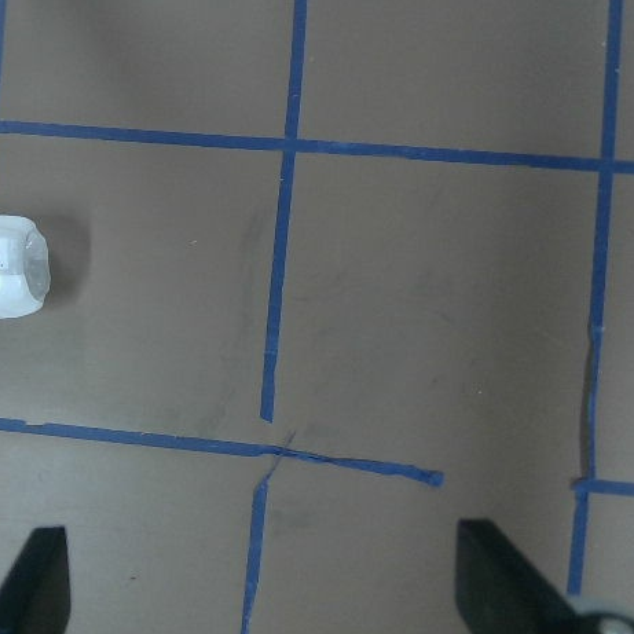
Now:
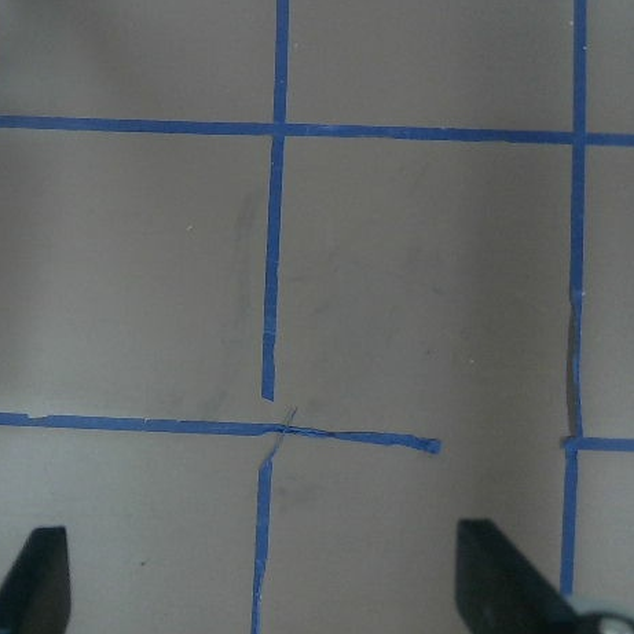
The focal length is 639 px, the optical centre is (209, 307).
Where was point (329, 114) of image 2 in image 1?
[343, 131]
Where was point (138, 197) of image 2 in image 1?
[144, 208]
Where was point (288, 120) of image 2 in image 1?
[299, 135]
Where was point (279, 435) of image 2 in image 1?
[276, 457]
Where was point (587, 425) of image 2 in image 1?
[601, 467]
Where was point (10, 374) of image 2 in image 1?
[9, 381]
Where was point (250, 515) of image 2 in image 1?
[243, 536]
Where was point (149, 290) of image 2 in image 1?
[151, 304]
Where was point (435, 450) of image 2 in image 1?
[437, 483]
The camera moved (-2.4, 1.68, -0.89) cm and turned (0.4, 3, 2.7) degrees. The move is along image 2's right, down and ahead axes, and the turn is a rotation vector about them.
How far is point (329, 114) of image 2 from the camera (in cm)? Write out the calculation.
Match in image 1: (343, 131)
Lens distortion: small
Corrected for the turn = (343, 131) rotated by (-0.4, -3, -2.7) degrees = (300, 132)
Parallax in x = 300 - 329 = -29 px
Pixels from centre = 300 - 209 = 91 px
Depth = (focal length * move right - pixels from centre * move ahead) / parallax = (639 * (-2.4) - 91 * (-0.89)) / (-29) = (-1533.6 - (-80.99)) / (-29) = -1452.61 / (-29) = 50.1 cm
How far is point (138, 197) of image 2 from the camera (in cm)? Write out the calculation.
Match in image 1: (144, 208)
Lens distortion: small
Corrected for the turn = (144, 208) rotated by (-0.4, -3, -2.7) degrees = (106, 216)
Parallax in x = 106 - 138 = -32 px
Pixels from centre = 106 - 209 = -103 px
Depth = (focal length * move right - pixels from centre * move ahead) / parallax = (639 * (-2.4) - (-103) * (-0.89)) / (-32) = (-1533.6 - 91.67) / (-32) = -1625.27 / (-32) = 50.8 cm
